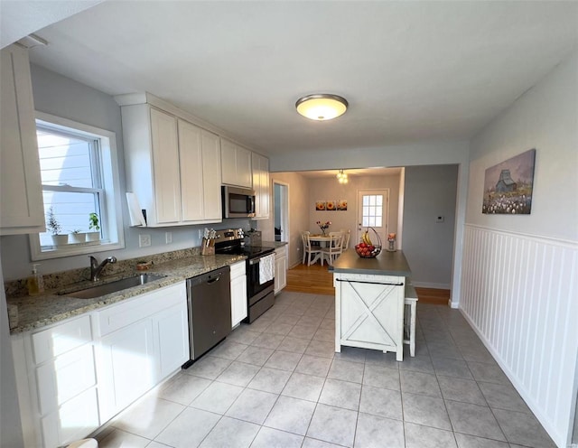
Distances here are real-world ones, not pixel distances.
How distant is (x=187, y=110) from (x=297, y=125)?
1.15 metres

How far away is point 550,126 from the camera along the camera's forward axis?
5.60 ft

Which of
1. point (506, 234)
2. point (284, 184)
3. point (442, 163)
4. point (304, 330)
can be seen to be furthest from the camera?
point (284, 184)

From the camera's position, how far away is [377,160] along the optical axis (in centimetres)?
388

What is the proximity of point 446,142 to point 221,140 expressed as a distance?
3.08 m

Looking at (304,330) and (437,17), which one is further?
(304,330)

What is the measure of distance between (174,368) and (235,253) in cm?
149

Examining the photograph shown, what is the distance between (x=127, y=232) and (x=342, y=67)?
2212mm

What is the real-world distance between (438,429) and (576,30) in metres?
2.43

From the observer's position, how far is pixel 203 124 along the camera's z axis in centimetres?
276

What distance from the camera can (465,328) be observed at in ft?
9.88

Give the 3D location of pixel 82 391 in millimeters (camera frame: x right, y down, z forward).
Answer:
(-1198, 973, 1469)

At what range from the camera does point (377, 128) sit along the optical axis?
298cm

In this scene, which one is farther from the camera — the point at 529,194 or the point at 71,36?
the point at 529,194

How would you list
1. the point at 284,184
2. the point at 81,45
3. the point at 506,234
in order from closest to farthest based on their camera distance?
the point at 81,45, the point at 506,234, the point at 284,184

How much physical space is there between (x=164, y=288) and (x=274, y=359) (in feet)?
4.03

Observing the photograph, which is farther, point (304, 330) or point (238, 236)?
point (238, 236)

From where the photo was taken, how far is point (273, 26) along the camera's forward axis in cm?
131

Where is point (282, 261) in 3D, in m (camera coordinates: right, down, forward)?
(-0.11, 0.60, 4.08)

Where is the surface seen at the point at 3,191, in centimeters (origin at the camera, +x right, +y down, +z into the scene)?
(-143, -16, 126)

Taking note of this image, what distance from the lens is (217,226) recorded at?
3.51m

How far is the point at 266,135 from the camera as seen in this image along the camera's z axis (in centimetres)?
332

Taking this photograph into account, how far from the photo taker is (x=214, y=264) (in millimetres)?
2594
